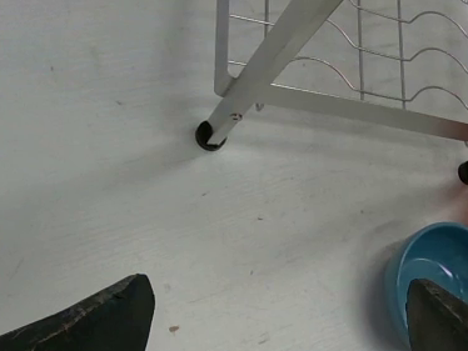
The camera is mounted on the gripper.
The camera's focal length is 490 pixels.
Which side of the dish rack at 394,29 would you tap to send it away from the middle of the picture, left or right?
left
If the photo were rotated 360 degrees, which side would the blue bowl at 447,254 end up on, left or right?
right
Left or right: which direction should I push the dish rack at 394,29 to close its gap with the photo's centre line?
left
